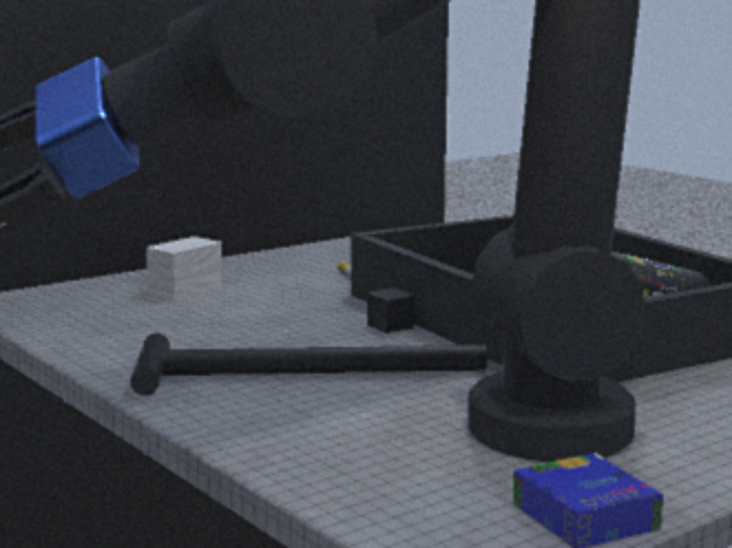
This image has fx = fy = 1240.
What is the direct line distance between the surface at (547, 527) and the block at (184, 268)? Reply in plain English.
The Euclidean distance from the surface at (547, 527) to the block at (184, 268) measures 70.4 centimeters.
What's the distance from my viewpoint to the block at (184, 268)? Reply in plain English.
From where the picture was taken, the block at (184, 268) is about 146.7 centimeters away.
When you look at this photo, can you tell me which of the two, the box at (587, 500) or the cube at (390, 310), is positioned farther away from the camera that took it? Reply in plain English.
Of the two, the box at (587, 500) and the cube at (390, 310), the farther is the cube.
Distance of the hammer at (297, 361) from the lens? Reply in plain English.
The photo places the hammer at (297, 361) at a depth of 118.9 centimeters.
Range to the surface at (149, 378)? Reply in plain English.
The camera depth at the surface at (149, 378) is 113.9 centimeters.
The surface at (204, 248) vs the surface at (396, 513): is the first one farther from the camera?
Yes.
